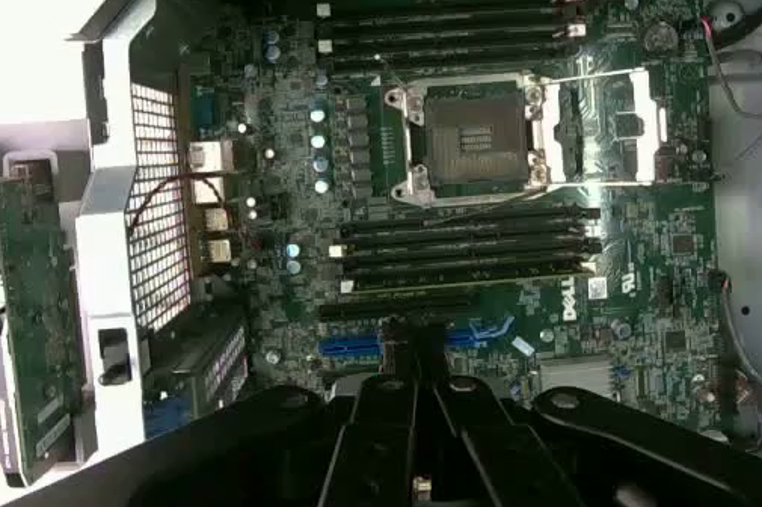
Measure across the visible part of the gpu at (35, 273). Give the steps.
Physical span: about 16.3 cm
Edges: (24, 163), (55, 458)
Span in the image = sqrt((55 - 24)^2 + (458 - 163)^2) = 297 px
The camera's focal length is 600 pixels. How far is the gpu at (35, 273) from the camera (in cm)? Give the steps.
Depth = focal length * physical span / span in the image = 600 * 16.3 / 297 = 32.9 cm
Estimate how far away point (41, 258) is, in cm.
31.3
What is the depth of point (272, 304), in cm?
35.2
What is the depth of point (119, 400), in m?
0.203
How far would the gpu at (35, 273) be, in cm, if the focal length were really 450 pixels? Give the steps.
Depth = focal length * physical span / span in the image = 450 * 16.3 / 297 = 24.7 cm
